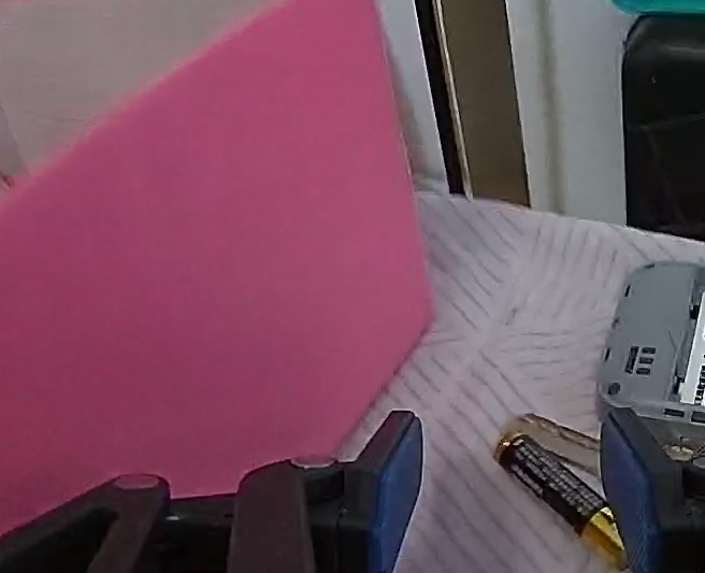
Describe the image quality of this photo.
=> Somewhat soft and grainy.
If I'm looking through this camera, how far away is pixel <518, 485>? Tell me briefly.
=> It's 18.6cm away.
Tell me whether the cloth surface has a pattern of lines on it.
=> Yes, it does.
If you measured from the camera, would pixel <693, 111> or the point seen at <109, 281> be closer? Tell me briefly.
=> The closer one is the point seen at <109, 281>.
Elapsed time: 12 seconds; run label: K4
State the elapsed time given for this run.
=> The elapsed time is 12 seconds.
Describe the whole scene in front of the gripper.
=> A large, flat pink object fills much of the left side, above a pale cloth with a pattern of thin lines. On the right, a black and gold cylinder lies near a grey plastic device that is partly out of view. Dark gripper fingers with blue inner pads reach in from the bottom edge.
